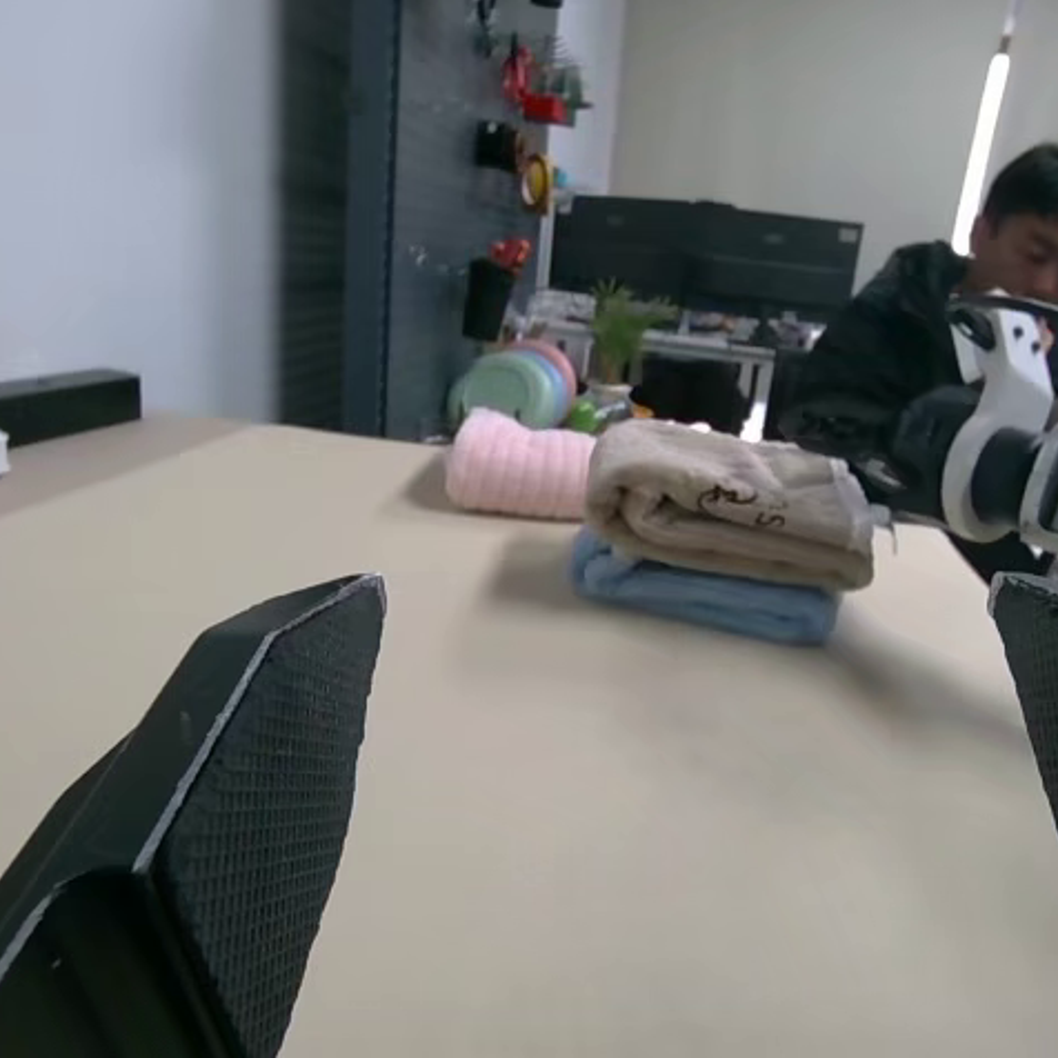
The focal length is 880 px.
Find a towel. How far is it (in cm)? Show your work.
Pixel: (683, 496)
Edge pixels: (590, 480), (872, 530)
Apparent span = sqrt((872 - 590)^2 + (530 - 480)^2) = 286 px
Physical span: about 14.4 cm
Distance = focal length * physical span / apparent span = 880 * 14.4 / 286 = 44.3 cm
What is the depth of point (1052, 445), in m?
0.387
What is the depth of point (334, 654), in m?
0.087
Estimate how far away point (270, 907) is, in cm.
7.0
